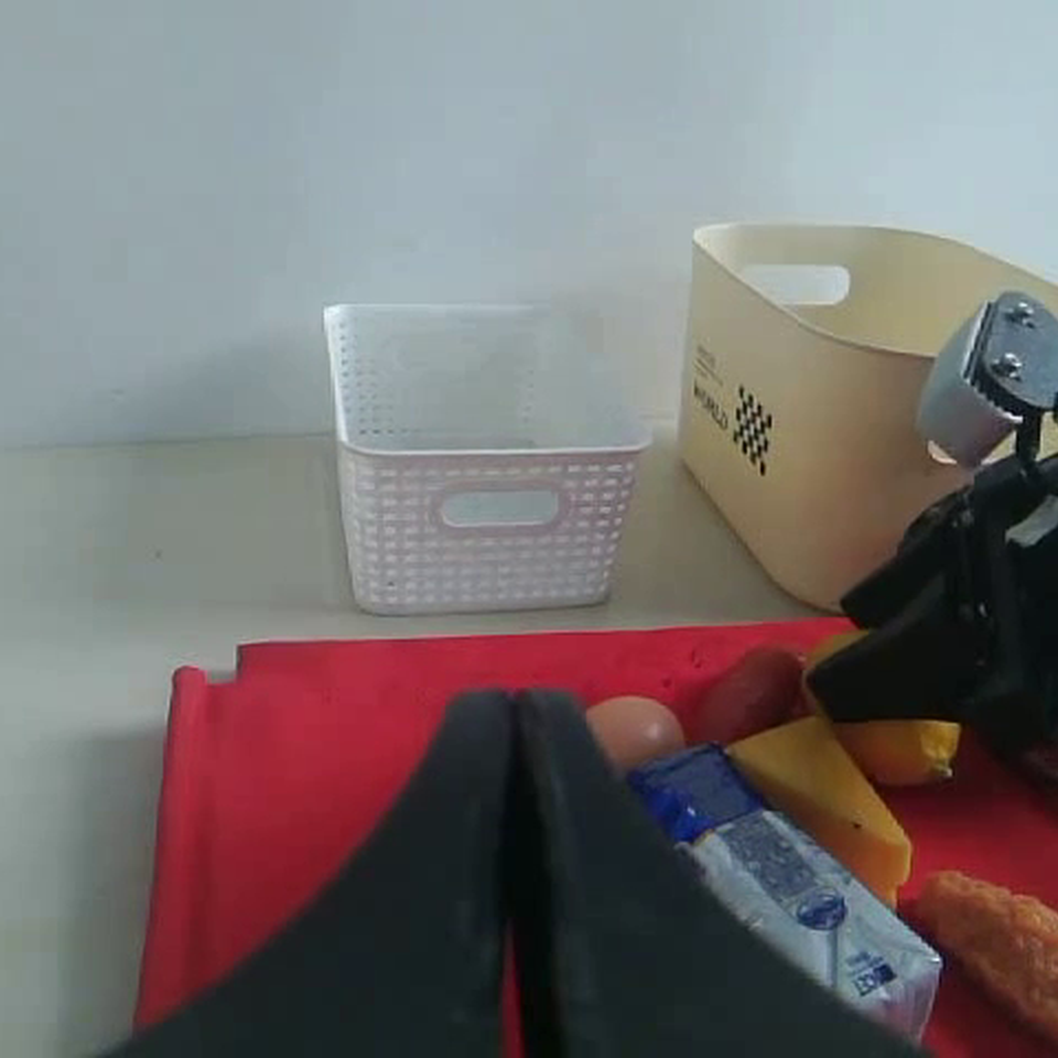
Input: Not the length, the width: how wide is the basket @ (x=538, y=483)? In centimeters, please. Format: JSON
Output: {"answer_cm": 13.6}
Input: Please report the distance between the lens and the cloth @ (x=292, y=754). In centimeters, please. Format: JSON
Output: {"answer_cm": 41.1}
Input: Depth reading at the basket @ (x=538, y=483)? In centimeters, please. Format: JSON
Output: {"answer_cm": 48.9}
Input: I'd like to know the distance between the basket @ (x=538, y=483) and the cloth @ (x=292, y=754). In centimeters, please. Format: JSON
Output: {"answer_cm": 16.0}
